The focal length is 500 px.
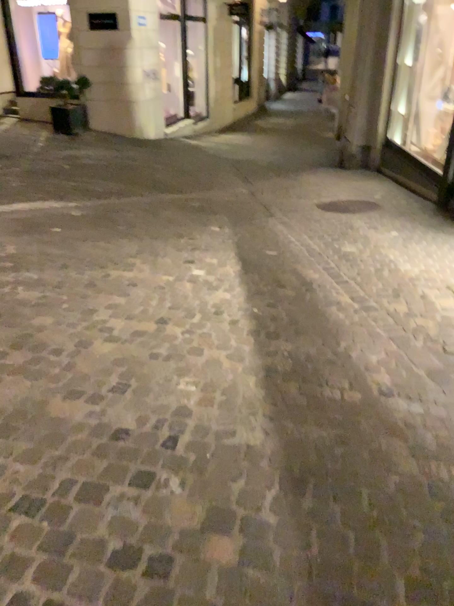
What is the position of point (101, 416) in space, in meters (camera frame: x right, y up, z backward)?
(-0.51, -0.49, -2.06)

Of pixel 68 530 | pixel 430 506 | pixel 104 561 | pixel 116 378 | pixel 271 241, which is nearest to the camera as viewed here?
pixel 104 561

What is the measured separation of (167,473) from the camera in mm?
1753

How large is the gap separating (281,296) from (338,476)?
1.76 metres

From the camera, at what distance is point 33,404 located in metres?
2.13

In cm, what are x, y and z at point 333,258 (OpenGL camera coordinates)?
(89, 32, -417)

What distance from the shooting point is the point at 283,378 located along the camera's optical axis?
2.40m

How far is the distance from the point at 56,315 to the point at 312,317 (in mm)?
1543

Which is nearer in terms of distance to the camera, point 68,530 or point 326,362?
point 68,530

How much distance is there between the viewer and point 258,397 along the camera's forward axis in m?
2.23

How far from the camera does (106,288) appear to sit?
3.41 m

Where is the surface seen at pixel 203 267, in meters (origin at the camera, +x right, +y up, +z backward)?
(-0.18, 0.22, -3.88)

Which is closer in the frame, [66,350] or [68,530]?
[68,530]

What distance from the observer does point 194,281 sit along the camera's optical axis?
3.60 meters

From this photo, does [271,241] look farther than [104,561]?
Yes

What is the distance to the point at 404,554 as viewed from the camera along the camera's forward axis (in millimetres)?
1462

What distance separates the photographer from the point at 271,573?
1382mm

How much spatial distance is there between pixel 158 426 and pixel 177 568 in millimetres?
673

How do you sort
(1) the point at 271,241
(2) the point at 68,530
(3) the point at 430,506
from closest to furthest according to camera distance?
(2) the point at 68,530 < (3) the point at 430,506 < (1) the point at 271,241

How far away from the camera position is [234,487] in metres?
1.69

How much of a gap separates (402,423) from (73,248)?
3.12 metres

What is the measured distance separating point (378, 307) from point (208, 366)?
53.0 inches

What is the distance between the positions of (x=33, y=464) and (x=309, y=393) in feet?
3.89
